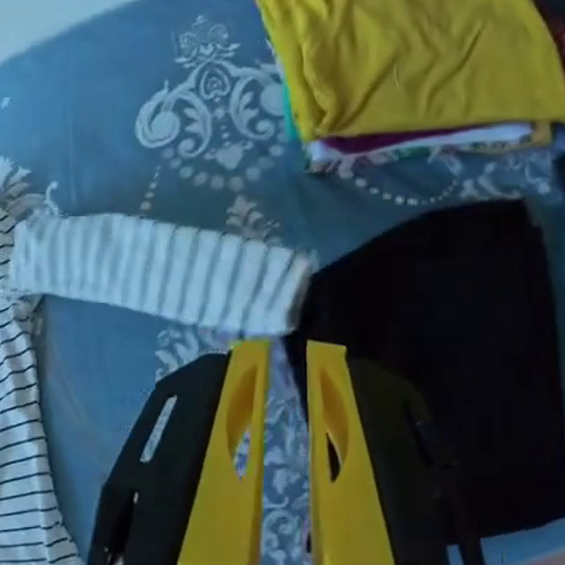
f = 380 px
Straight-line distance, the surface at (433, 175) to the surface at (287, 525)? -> 468 mm
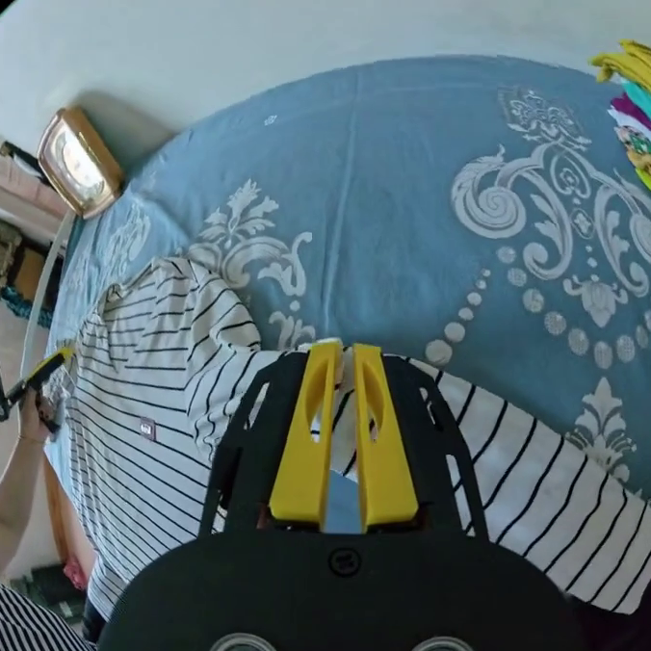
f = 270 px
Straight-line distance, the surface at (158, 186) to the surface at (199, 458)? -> 591 mm
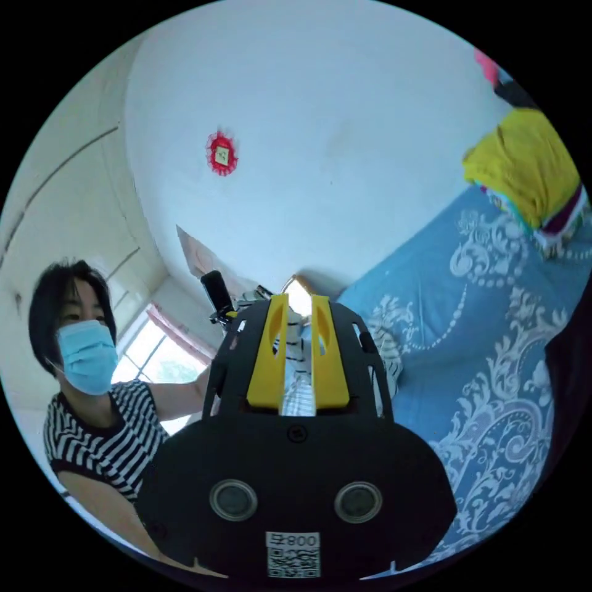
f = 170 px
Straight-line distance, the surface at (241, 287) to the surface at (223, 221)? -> 1079 mm
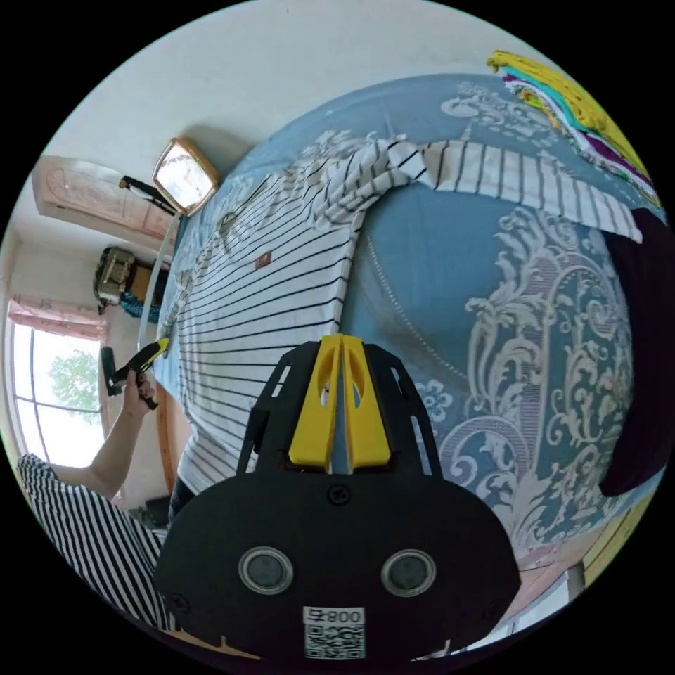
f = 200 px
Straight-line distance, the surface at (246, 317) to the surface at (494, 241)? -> 376 mm
